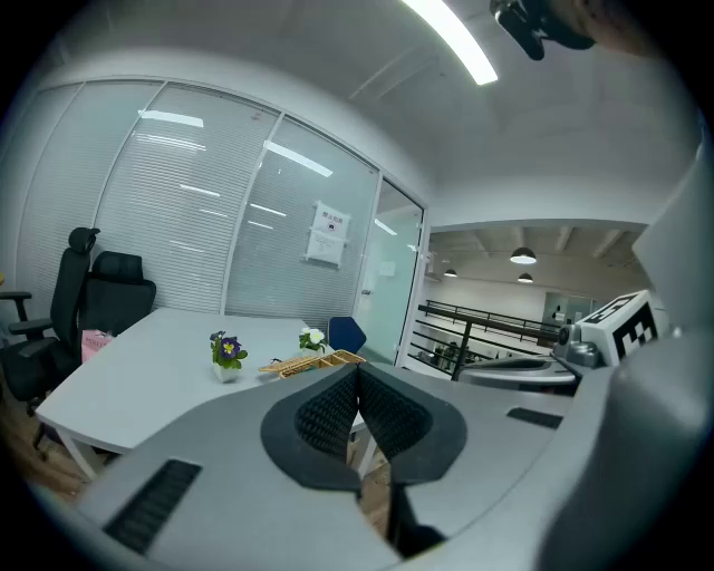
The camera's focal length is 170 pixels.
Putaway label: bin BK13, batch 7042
What's the camera depth reading for the box at (312, 363)?
Answer:
about 52.4 centimeters
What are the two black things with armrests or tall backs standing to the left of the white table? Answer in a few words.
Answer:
Office chairs
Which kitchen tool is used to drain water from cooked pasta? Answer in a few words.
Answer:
A colander
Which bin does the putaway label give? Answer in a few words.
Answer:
BK13
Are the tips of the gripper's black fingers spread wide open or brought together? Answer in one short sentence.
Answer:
The fingertips are brought together, so the gripper is closed or nearly so.
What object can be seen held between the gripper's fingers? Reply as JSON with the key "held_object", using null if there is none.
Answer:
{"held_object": null}
